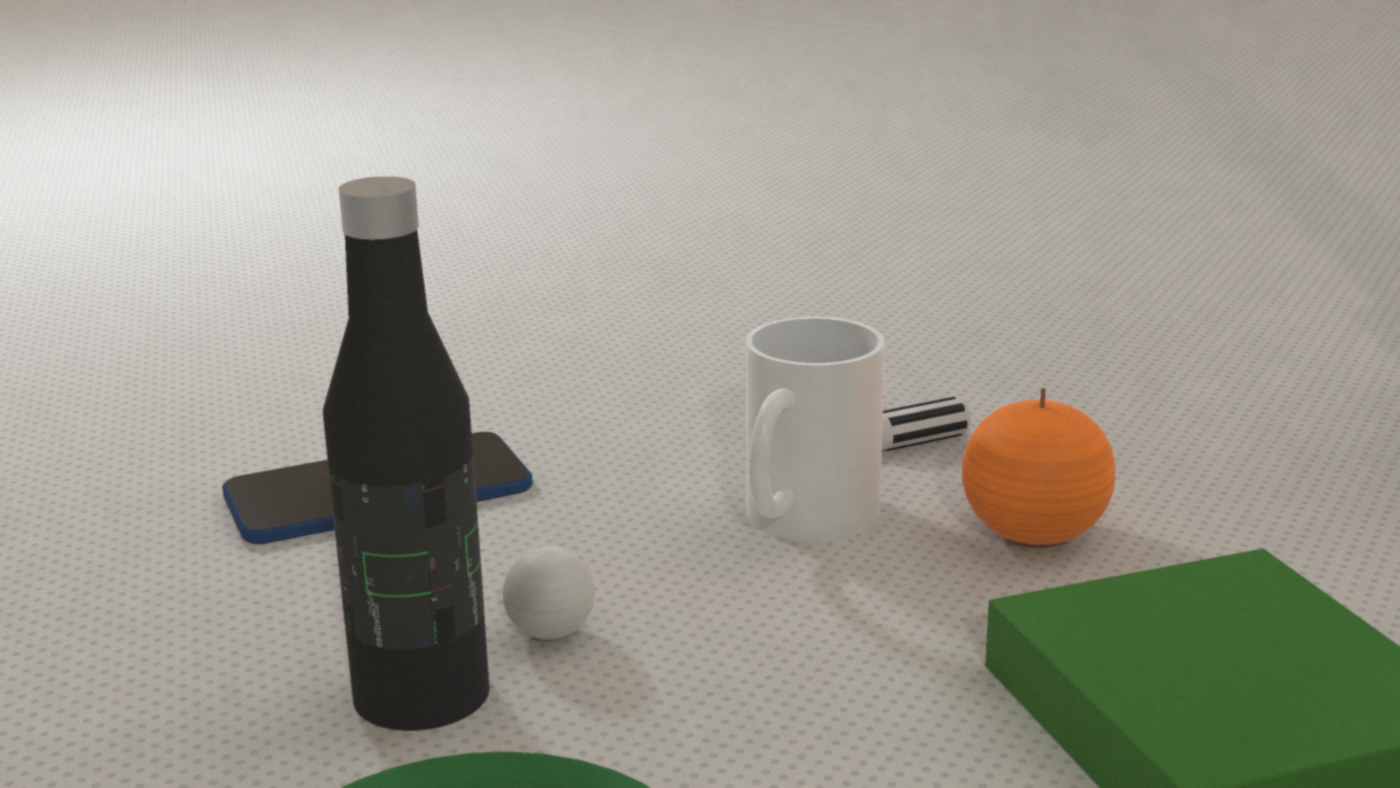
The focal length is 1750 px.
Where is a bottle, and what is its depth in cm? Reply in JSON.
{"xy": [402, 481], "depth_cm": 70.4}
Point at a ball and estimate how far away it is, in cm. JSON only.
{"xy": [548, 593], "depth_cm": 79.3}
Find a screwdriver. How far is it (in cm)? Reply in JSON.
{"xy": [924, 423], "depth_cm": 100.6}
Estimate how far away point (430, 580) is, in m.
0.723
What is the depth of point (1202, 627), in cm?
74.9
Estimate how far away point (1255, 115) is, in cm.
174.9
